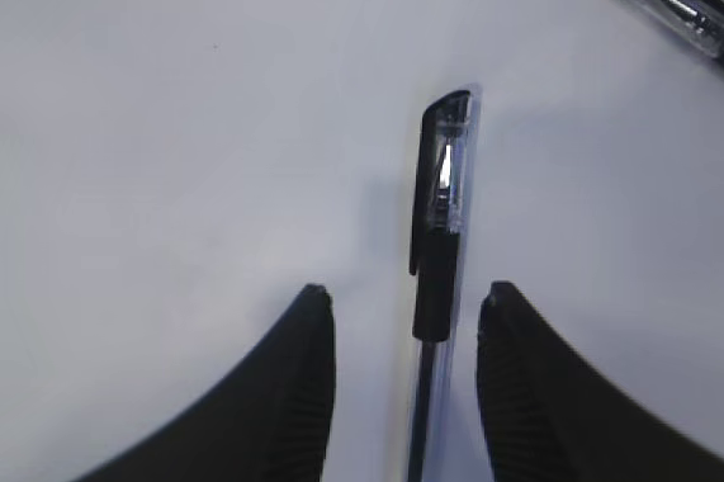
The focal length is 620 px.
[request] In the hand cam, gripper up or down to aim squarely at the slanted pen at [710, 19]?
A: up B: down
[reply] A
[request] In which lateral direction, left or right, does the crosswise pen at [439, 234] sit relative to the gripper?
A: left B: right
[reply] B
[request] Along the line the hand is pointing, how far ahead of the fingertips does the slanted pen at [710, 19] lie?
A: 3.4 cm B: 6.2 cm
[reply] B
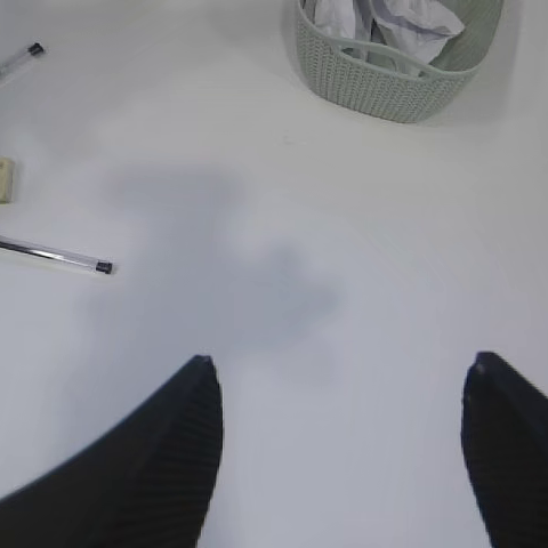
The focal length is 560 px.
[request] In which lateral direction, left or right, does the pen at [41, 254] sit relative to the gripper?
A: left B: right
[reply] A
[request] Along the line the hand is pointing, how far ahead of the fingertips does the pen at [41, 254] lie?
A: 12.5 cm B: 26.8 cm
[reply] B
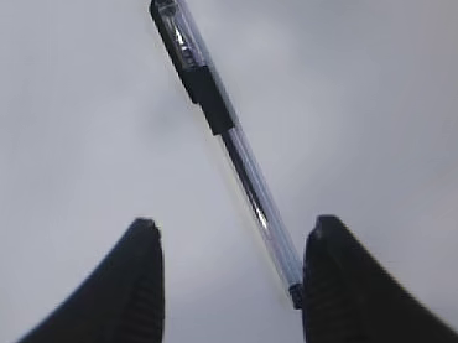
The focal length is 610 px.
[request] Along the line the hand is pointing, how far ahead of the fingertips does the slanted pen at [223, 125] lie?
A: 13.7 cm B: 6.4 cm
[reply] A
